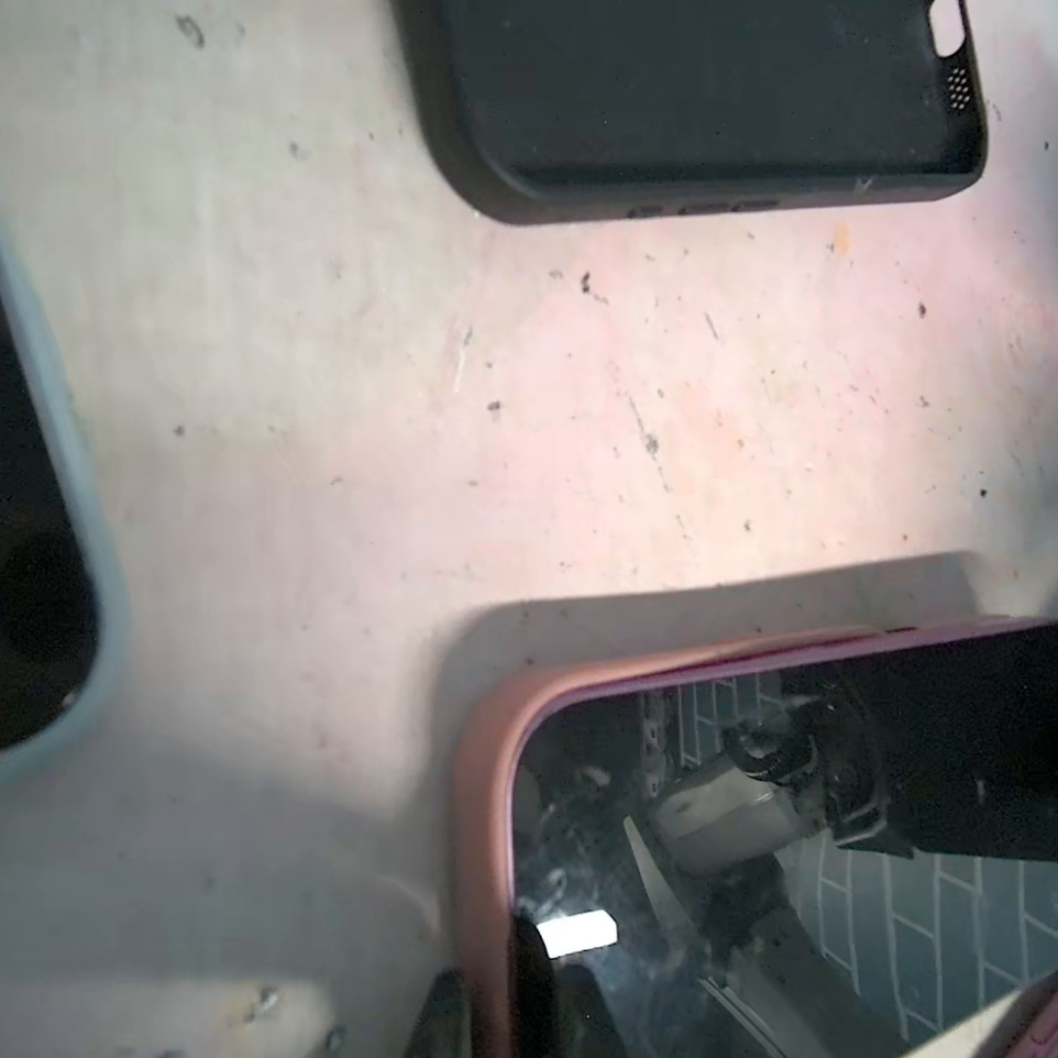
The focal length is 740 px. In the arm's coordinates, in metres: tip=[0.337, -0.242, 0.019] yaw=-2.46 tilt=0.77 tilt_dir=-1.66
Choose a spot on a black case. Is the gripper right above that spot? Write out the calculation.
Black case: pixel (672, 47)
Spot straight below the gripper: (501, 1003)
Offset right in the image ≈ 0.036 m
Offset up in the image ≈ 0.135 m
Image right, in the arm's axes = (cos(yaw), sin(yaw)) = (cos(-2.46), sin(-2.46)) = (-0.777, -0.630)
Image up, in the arm's axes = (-sin(yaw), cos(yaw)) = (0.630, -0.777)
Move = offset right · image right + offset up · image up = 0.036 · (-0.777, -0.630) + 0.135 · (0.630, -0.777) = (0.057, -0.128) m
New position = tip + move = (0.337, -0.242) + (0.057, -0.128) = (0.394, -0.370) m
Length of the move = √(0.057² + (-0.128)²) = 0.140 m
Lined up (within 0.02 m)? 0.140 ≥ 0.02, so no
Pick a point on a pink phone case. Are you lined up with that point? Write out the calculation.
Pink phone case: pixel (532, 693)
Spot straight below the gripper: (501, 1003)
Offset right in the image ≈ 0.005 m
Offset up in the image ≈ 0.036 m
Image right, in the arm's axes = (cos(yaw), sin(yaw)) = (cos(-2.46), sin(-2.46)) = (-0.777, -0.630)
Image up, in the arm's axes = (-sin(yaw), cos(yaw)) = (0.630, -0.777)
Move = offset right · image right + offset up · image up = 0.005 · (-0.777, -0.630) + 0.036 · (0.630, -0.777) = (0.019, -0.031) m
New position = tip + move = (0.337, -0.242) + (0.019, -0.031) = (0.356, -0.273) m
Length of the move = √(0.019² + (-0.031)²) = 0.036 m
Lined up (within 0.02 m)? 0.036 ≥ 0.02, so no
